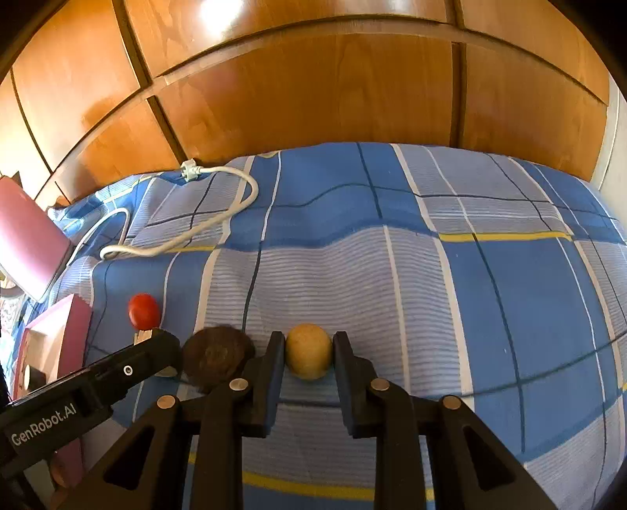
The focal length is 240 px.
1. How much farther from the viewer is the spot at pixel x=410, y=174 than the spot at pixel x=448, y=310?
Around 0.075 meters, I think.
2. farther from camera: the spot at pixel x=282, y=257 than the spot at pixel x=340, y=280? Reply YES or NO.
YES
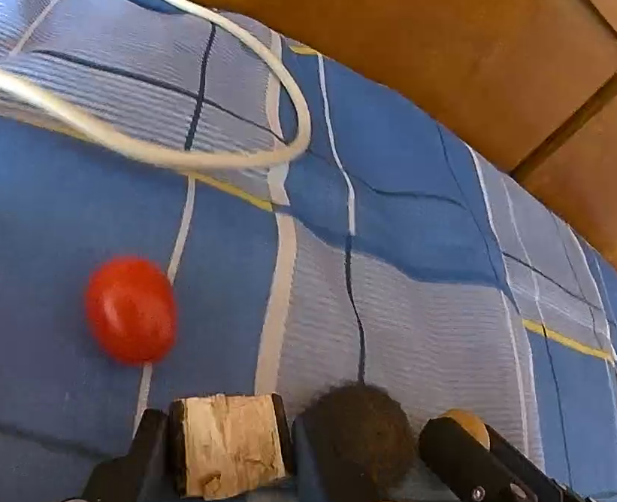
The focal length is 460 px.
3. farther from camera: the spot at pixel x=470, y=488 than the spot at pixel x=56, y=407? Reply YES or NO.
YES
